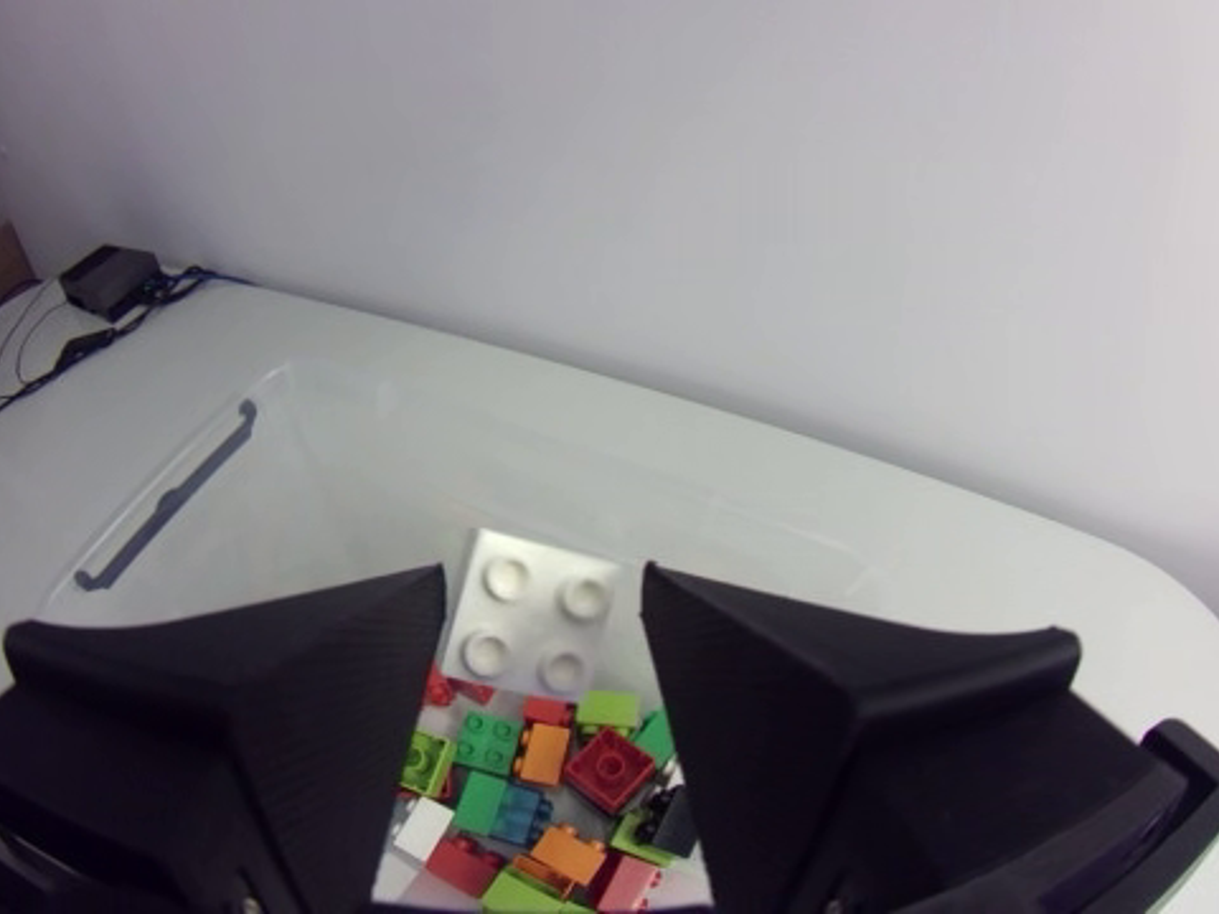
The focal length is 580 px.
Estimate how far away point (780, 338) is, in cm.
42.2
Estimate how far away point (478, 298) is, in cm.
54.3
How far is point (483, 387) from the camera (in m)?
0.510
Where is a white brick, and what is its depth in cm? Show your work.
Position in the image: (539, 618)
Edge pixels: (455, 600), (600, 637)
Apparent size = √((600 − 455)² + (637 − 600)²) = 150 px
Physical size ≈ 3.3 cm
Depth = focal length × physical size ÷ apparent size = 580 × 3.3 ÷ 150 = 12.8 cm
